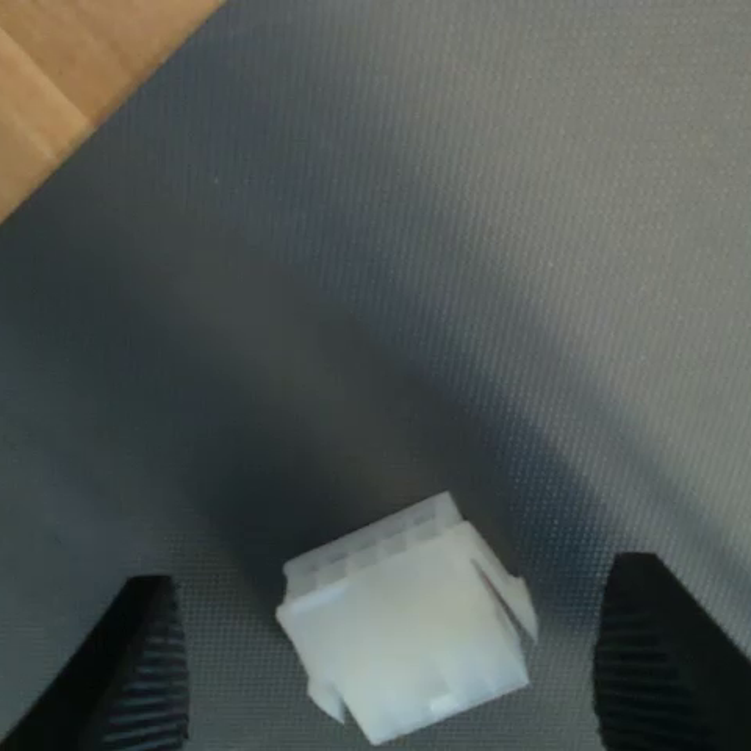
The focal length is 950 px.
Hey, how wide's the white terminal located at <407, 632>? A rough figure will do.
Somewhere near 0.03 m.

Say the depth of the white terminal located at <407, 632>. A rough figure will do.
About 0.12 m from the camera.

